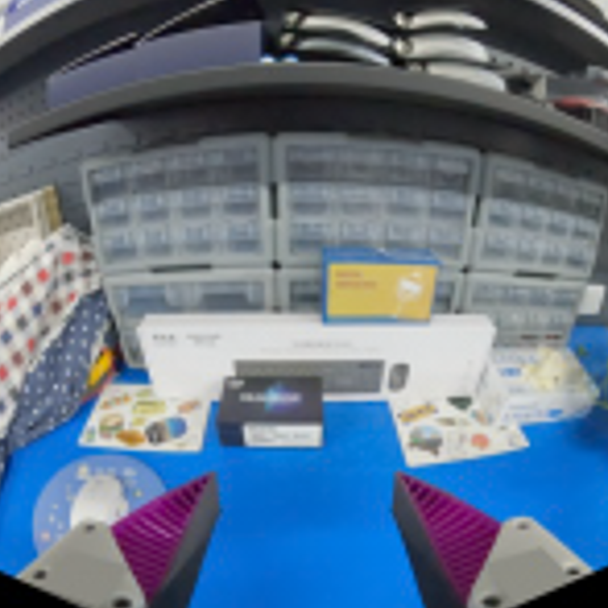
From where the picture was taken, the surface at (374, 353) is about 51cm away.
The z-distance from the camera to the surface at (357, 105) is 54cm.
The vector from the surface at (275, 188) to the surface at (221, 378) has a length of 29cm.
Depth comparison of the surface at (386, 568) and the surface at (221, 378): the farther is the surface at (221, 378).
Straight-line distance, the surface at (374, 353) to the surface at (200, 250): 29cm.
